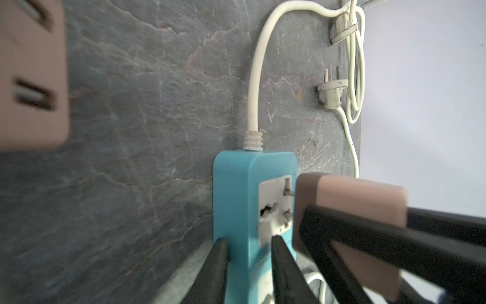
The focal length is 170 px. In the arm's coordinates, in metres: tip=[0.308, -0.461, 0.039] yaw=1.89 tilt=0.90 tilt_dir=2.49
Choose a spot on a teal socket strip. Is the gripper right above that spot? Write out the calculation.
Teal socket strip: at (234, 200)
Spot straight below the gripper: (245, 248)
Error right in the picture ≈ -0.005 m
Error up in the picture ≈ 0.026 m
Picture right, in the arm's axes = (cos(yaw), sin(yaw)) = (cos(1.89), sin(1.89)) = (-0.314, 0.949)
Picture up, in the arm's axes = (-sin(yaw), cos(yaw)) = (-0.949, -0.314)
Move = error right × picture right + error up × picture up = -0.005 × (-0.314, 0.949) + 0.026 × (-0.949, -0.314) = (-0.023, -0.013) m
New position = tip + move = (0.308, -0.461) + (-0.023, -0.013) = (0.285, -0.474) m
Distance to move = √((-0.023)² + (-0.013)²) = 0.026 m
Lined up (within 0.02 m)? 0.026 ≥ 0.02, so no
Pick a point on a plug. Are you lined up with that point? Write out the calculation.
Plug: at (349, 203)
Spot straight below the gripper: (245, 248)
Error right in the picture ≈ 0.015 m
Error up in the picture ≈ 0.030 m
Picture right, in the arm's axes = (cos(yaw), sin(yaw)) = (cos(1.89), sin(1.89)) = (-0.314, 0.949)
Picture up, in the arm's axes = (-sin(yaw), cos(yaw)) = (-0.949, -0.314)
Move = error right × picture right + error up × picture up = 0.015 × (-0.314, 0.949) + 0.030 × (-0.949, -0.314) = (-0.033, 0.005) m
New position = tip + move = (0.308, -0.461) + (-0.033, 0.005) = (0.275, -0.456) m
Distance to move = √((-0.033)² + 0.005²) = 0.033 m
Lined up (within 0.02 m)? 0.033 ≥ 0.02, so no
